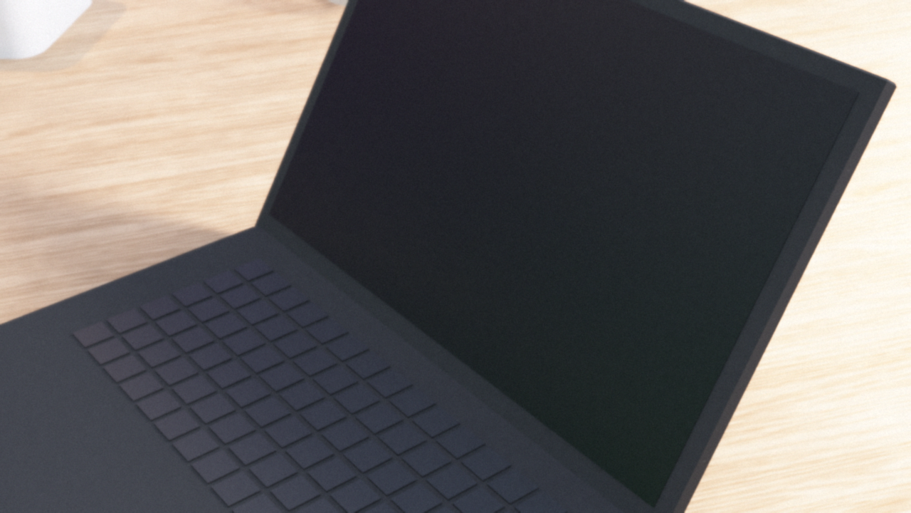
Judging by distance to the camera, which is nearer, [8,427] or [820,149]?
[820,149]

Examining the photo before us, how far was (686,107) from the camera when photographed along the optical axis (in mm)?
587

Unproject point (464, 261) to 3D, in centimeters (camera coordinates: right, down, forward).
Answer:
(0.4, 0.3, 66.6)

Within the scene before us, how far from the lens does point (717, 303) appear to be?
55.9 centimetres

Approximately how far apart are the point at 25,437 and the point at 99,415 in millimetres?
35

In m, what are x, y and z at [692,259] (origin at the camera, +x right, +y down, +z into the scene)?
(0.100, 0.001, 0.571)

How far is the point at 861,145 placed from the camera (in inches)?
20.88

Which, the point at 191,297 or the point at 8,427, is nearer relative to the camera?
the point at 8,427

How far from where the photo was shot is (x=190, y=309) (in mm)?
717

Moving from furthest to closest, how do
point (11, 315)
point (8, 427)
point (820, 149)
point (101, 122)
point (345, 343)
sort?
point (101, 122) → point (11, 315) → point (345, 343) → point (8, 427) → point (820, 149)

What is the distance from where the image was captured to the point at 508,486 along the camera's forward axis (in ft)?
1.94

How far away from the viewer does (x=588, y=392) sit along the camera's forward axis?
59.8 cm

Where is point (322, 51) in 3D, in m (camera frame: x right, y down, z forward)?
(-0.101, -0.155, 1.029)

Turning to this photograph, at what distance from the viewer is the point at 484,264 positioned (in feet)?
2.15

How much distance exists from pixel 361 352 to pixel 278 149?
10.11 inches

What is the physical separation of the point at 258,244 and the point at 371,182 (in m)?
0.09

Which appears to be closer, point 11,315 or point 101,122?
point 11,315

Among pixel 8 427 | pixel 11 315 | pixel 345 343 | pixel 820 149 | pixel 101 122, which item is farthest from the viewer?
pixel 101 122

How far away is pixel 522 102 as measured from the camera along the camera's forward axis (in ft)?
2.16

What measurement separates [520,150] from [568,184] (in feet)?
0.12

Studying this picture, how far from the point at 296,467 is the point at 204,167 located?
1.061 feet

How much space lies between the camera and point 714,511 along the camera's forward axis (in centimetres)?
59.0

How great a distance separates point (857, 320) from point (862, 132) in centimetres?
20.2
